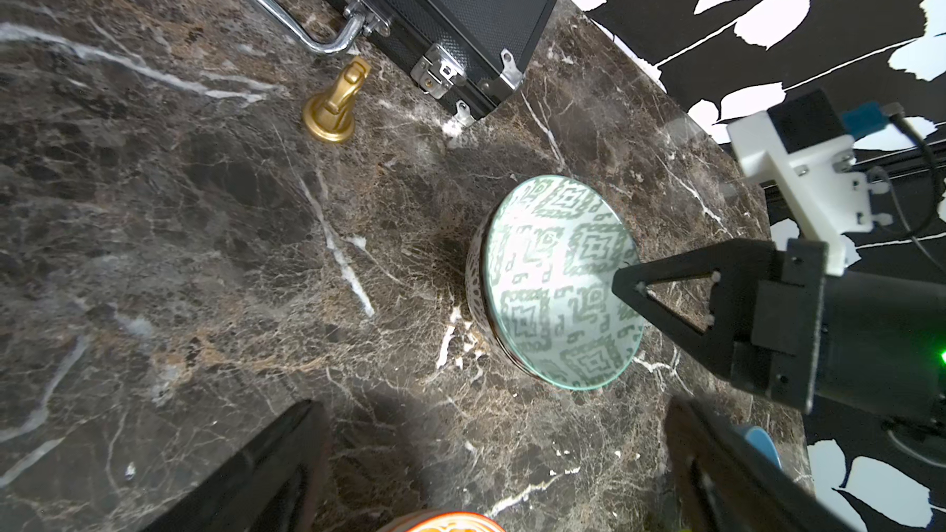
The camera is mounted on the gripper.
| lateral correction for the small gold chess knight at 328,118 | Left |
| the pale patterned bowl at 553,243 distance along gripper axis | 15.4 cm |
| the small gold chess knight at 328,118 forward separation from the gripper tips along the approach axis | 13.4 cm |
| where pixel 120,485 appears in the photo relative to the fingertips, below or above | Below |
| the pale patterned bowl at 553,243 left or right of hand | Right |
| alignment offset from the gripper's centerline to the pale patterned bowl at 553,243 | Right 4.0 cm / down 4.2 cm |
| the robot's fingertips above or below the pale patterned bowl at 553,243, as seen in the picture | Below |
